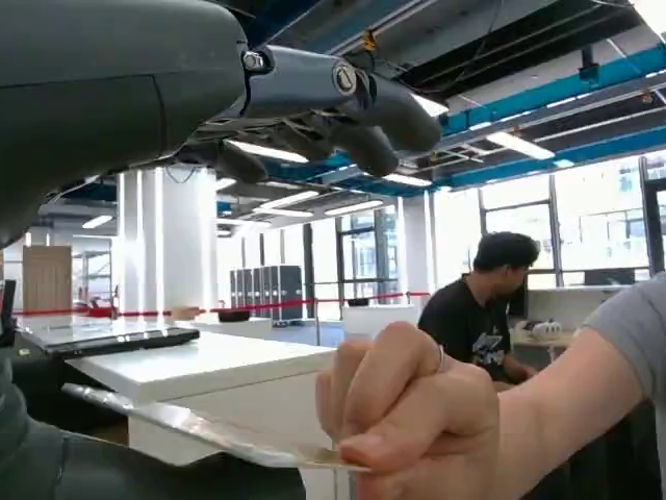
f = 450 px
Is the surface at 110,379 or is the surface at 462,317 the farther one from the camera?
surface at 462,317
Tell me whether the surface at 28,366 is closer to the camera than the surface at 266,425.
No
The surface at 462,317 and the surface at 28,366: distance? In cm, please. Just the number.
154.0
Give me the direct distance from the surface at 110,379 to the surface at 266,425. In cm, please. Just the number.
14.0
